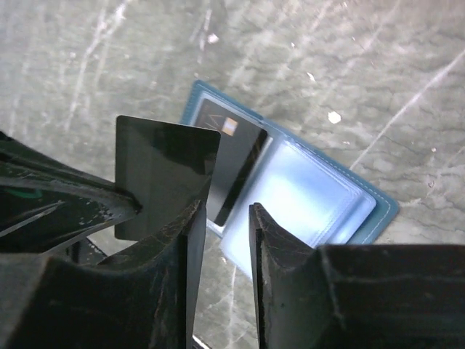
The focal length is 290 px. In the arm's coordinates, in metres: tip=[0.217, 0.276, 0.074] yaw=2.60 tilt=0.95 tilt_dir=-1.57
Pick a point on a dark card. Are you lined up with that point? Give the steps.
Dark card: at (243, 138)
Going straight down, the gripper lands at: (274, 191)
Gap right in the picture ≈ -0.026 m
Gap up in the picture ≈ 0.035 m
Picture right, in the arm's axes = (cos(yaw), sin(yaw)) = (cos(2.60), sin(2.60)) = (-0.857, 0.516)
Picture up, in the arm's axes = (-sin(yaw), cos(yaw)) = (-0.516, -0.857)
Move = gap right · picture right + gap up · picture up = -0.026 · (-0.857, 0.516) + 0.035 · (-0.516, -0.857) = (0.004, -0.043) m
Goal = tip + move = (0.217, 0.276) + (0.004, -0.043) = (0.221, 0.233) m
Length of the move = √(0.004² + (-0.043)²) = 0.043 m
Lined up (within 0.02 m)? 0.043 ≥ 0.02, so no
